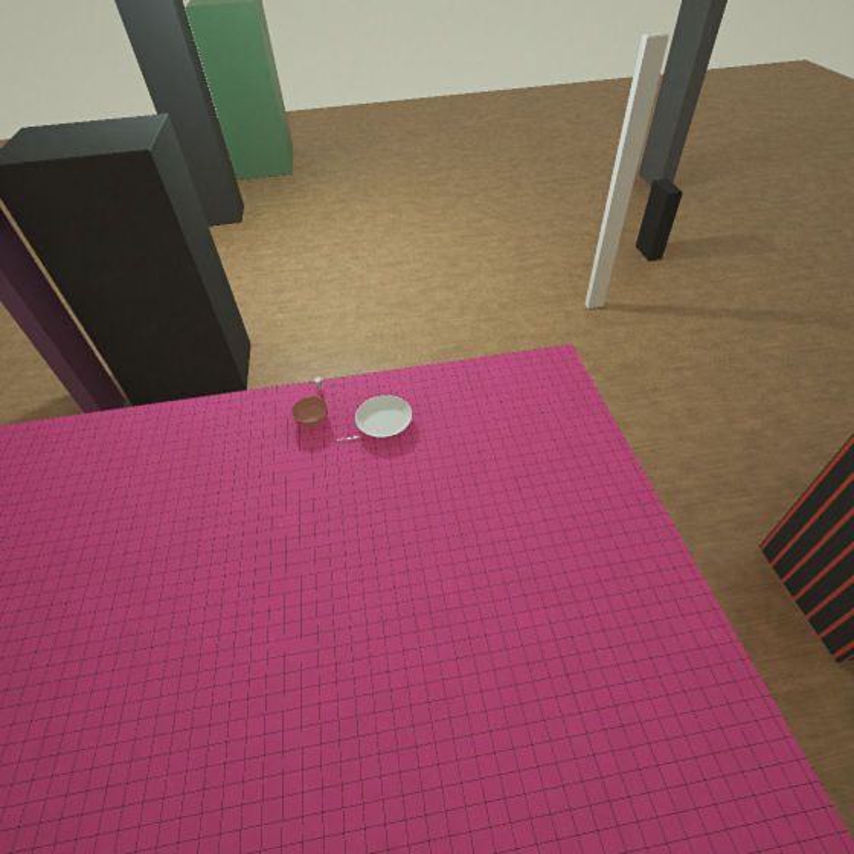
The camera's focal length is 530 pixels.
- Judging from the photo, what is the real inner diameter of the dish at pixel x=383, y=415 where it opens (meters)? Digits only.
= 0.122
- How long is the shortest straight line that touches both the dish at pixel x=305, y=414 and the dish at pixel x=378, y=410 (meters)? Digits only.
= 0.063
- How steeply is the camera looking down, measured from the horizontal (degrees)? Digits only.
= 48
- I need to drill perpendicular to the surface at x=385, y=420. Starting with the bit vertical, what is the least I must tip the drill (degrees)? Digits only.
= 0
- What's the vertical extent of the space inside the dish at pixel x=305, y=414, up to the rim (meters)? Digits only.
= 0.022
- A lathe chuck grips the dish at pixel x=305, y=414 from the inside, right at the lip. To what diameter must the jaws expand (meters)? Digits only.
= 0.078
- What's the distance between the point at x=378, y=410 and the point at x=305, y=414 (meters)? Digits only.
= 0.165
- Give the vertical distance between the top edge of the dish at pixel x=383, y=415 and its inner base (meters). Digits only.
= 0.015
